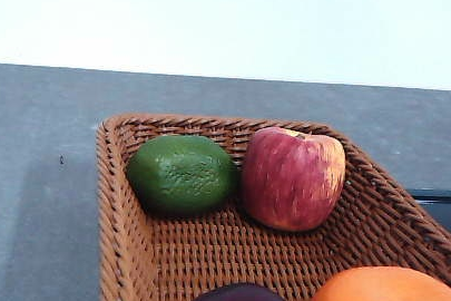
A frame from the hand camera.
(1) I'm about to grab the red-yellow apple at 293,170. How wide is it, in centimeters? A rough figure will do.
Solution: 7cm
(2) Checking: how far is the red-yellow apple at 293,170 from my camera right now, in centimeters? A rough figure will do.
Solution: Estimated at 33cm.
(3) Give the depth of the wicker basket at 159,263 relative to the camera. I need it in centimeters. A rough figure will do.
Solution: Estimated at 33cm.
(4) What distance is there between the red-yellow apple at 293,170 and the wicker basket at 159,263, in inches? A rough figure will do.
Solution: Close to 4in.
